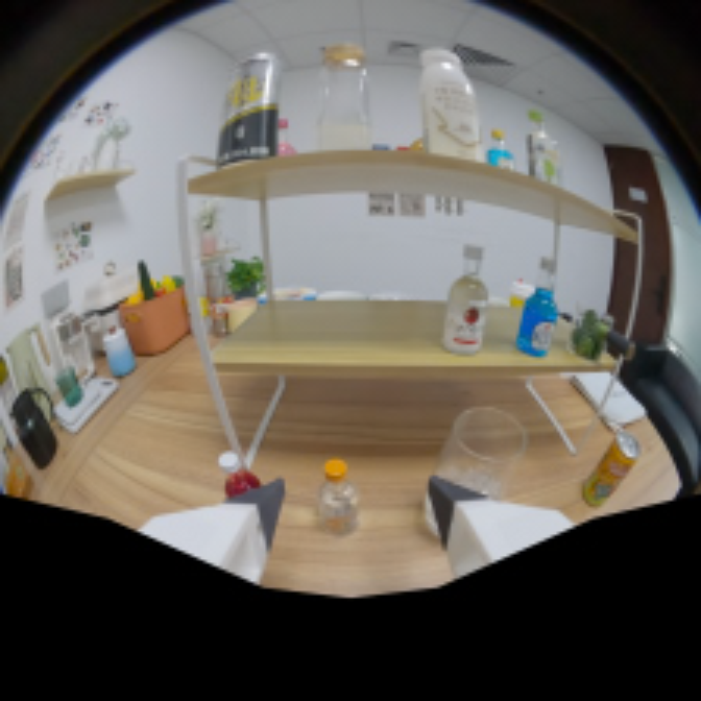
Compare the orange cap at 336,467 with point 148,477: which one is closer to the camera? The orange cap at 336,467.
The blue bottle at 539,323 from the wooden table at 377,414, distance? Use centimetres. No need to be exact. 27 centimeters.
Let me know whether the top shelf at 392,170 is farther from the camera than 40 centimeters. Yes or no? No.
